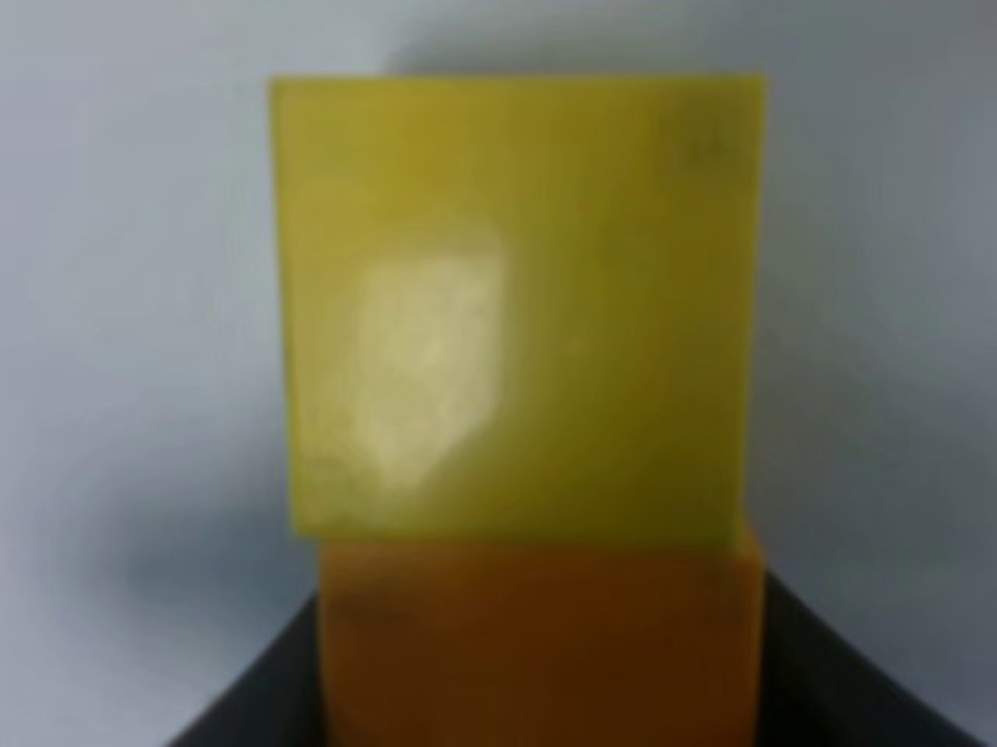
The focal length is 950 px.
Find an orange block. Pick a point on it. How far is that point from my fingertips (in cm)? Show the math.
Where the fingertips would meet: at (521, 610), depth ≈ 12.0 cm
Orange block: at (538, 638), depth ≈ 10.0 cm
Ahead = object depth − fingertip depth = 10.0 − 12.0 = -2.0 cm
Right of the fingertips ≈ 0.1 cm
Down from the fingertips ≈ -0.2 cm
Total distance = √(ahead² + right² + down²) = √((-2.0)² + 0.1² + (-0.2)²) = 2.0 cm
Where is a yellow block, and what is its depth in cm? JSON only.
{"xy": [514, 304], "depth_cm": 9.1}
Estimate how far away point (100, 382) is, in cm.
13.0
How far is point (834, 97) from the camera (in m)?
0.115
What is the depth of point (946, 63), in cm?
11.3
